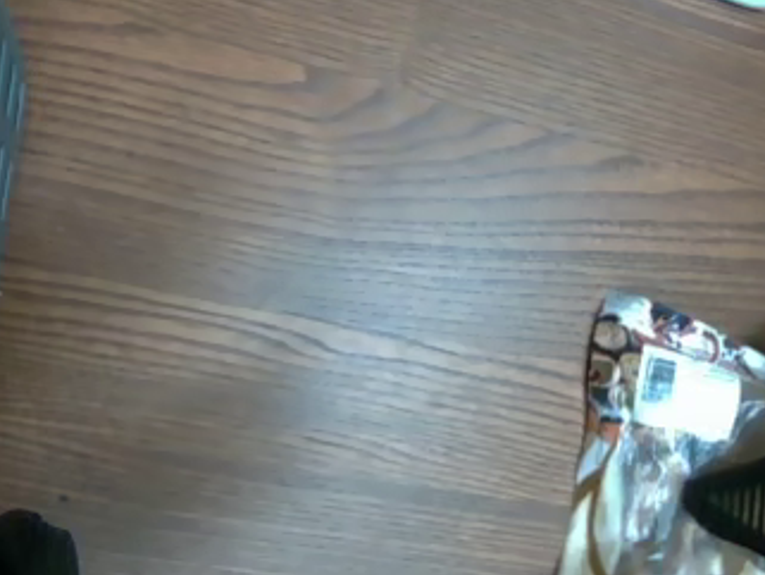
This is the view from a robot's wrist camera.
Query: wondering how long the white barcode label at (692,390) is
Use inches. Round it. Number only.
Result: 2
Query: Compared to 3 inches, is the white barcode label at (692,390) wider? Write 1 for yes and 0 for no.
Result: 0
